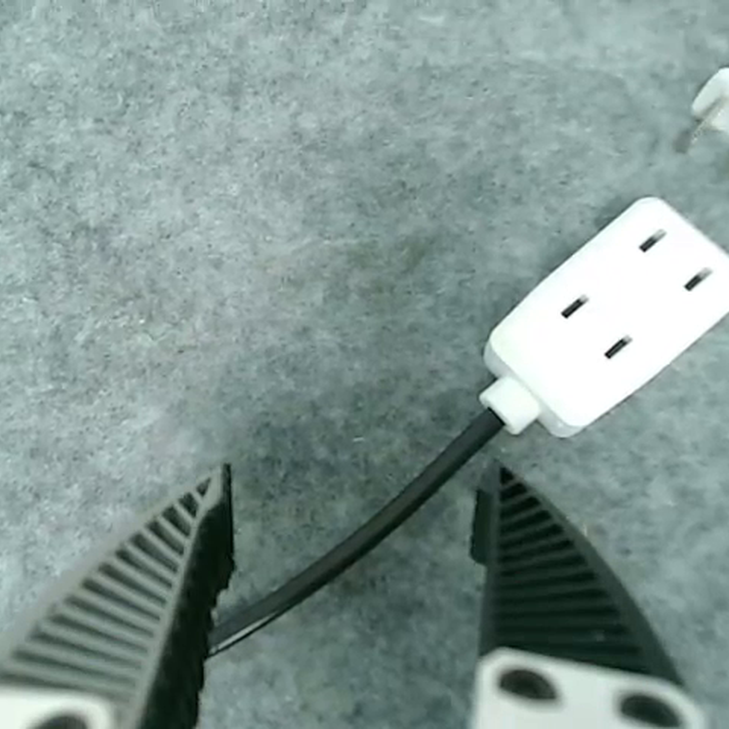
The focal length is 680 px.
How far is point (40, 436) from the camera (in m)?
0.180
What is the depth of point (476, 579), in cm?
15.5
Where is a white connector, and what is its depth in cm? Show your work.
Position in the image: (644, 289)
Edges: (498, 414), (705, 237)
Size in pixels = sqrt((705 - 498)**2 + (414 - 237)**2) = 272 px
Real size ~ 5.6 cm
Depth = focal length * real size / size in pixels = 680 * 5.6 / 272 = 14.0 cm
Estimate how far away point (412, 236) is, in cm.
18.0
